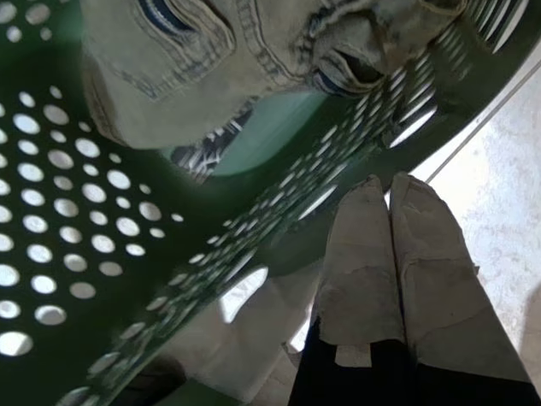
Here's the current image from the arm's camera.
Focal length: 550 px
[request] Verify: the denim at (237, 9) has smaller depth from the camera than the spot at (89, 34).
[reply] yes
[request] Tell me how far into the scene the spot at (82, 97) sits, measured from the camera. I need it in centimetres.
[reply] 48.5 cm
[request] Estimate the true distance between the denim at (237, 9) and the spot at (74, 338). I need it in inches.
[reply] 8.8 in
